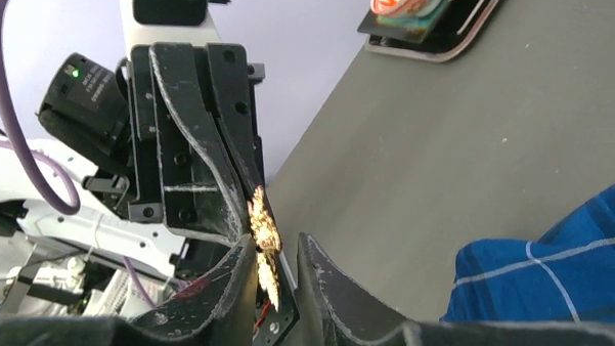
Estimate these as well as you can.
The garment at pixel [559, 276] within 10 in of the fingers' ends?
Yes

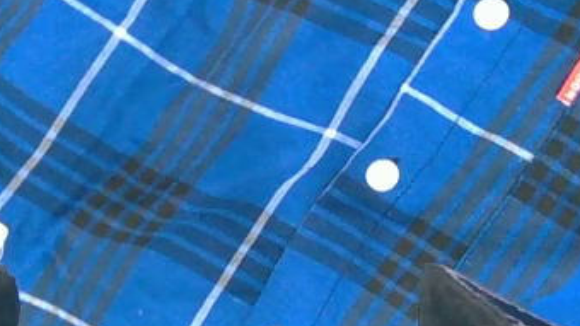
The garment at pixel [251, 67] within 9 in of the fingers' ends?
Yes

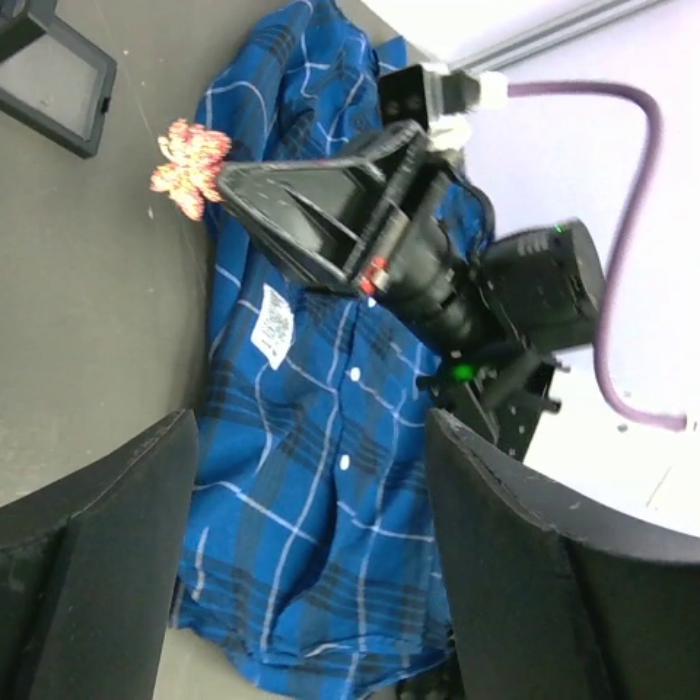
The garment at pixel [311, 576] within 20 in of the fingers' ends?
Yes

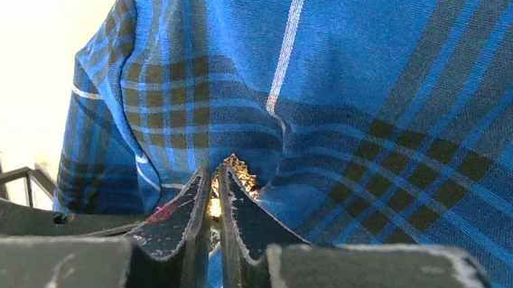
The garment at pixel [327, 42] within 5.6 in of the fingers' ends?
Yes

